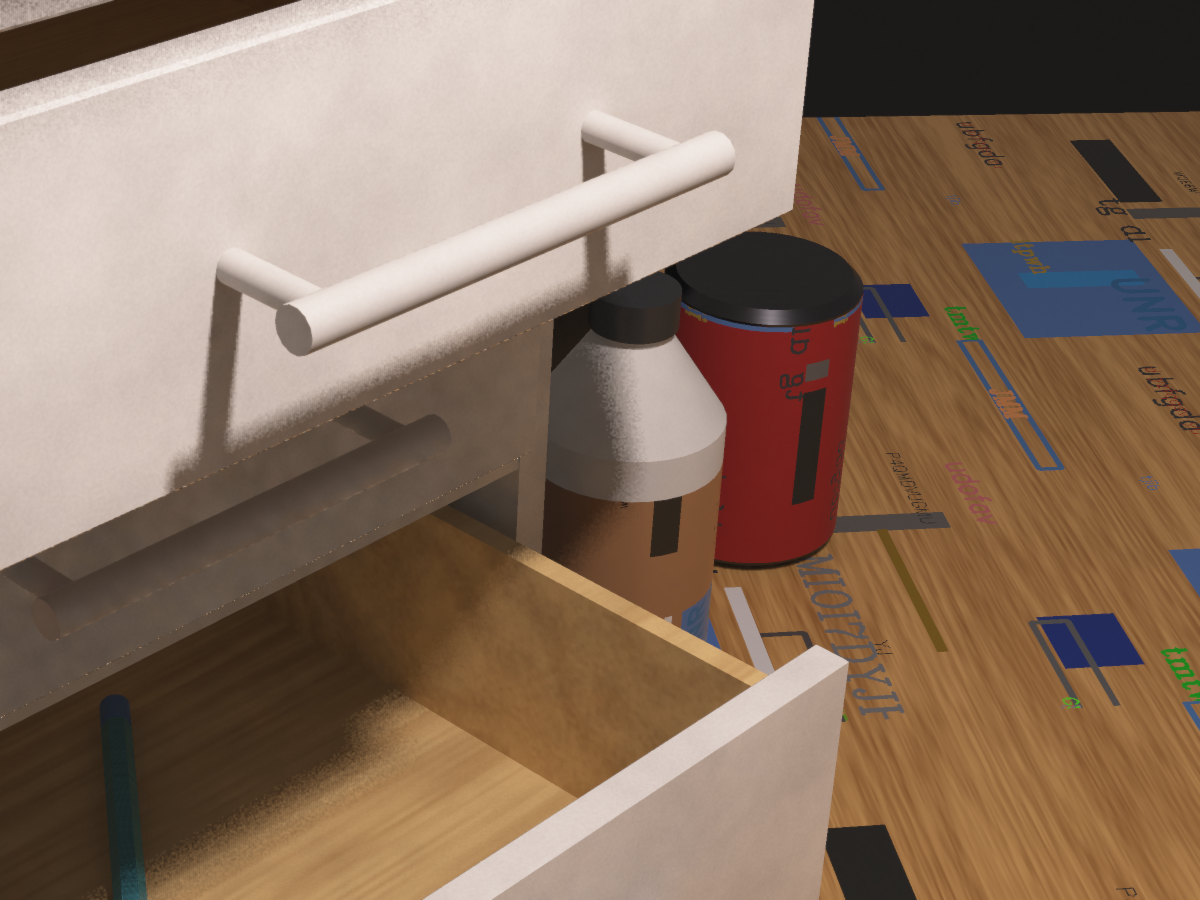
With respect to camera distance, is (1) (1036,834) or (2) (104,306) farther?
(1) (1036,834)

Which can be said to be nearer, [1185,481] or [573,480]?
[573,480]

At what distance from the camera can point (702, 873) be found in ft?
2.312

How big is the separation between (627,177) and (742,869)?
0.242 m

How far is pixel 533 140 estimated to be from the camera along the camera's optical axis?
0.585 metres

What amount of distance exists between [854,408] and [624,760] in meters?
0.328

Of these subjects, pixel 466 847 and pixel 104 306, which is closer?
pixel 104 306

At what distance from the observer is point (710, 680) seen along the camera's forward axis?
2.464ft

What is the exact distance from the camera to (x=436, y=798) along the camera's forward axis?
80.9 centimetres

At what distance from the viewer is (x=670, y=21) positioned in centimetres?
60.8

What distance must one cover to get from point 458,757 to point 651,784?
0.171 meters

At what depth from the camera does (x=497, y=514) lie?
2.678 ft

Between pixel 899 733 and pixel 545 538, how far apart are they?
0.469ft

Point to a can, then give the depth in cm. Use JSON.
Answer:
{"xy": [774, 386], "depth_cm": 92.2}

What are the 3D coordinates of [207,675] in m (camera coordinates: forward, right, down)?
(0.860, -0.133, 0.076)

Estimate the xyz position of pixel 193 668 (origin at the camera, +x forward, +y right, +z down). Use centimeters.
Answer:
(86.3, -13.8, 7.4)

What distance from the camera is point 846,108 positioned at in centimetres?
317.7

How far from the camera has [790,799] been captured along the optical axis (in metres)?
0.728
